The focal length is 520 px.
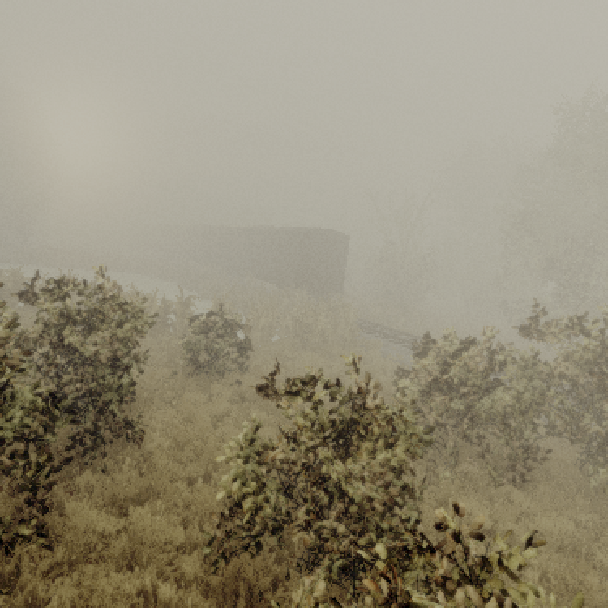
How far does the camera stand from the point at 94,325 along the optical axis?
928 cm

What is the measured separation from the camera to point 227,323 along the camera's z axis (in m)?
14.4

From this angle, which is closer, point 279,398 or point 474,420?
point 279,398

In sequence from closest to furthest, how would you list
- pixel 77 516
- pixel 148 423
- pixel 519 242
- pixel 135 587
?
1. pixel 135 587
2. pixel 77 516
3. pixel 148 423
4. pixel 519 242

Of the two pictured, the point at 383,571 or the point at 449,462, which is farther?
the point at 449,462

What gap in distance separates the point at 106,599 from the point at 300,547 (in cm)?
271

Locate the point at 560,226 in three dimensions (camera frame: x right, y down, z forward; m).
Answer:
(13.47, -4.28, 27.81)

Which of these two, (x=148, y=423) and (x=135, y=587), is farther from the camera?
(x=148, y=423)

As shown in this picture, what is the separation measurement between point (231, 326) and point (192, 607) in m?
8.48

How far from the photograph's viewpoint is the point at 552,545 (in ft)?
27.3

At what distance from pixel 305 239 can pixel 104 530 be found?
25248 mm

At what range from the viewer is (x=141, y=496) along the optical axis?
7588mm

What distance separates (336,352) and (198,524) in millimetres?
12885

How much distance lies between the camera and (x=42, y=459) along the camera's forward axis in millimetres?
6042

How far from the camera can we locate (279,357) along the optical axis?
59.6ft

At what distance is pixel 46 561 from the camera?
225 inches

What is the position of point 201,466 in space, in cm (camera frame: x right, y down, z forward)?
(-172, 261, 905)

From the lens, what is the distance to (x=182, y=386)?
12.6 meters

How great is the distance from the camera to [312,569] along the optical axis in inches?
257

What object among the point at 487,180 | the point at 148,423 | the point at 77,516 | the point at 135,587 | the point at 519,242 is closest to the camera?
the point at 135,587
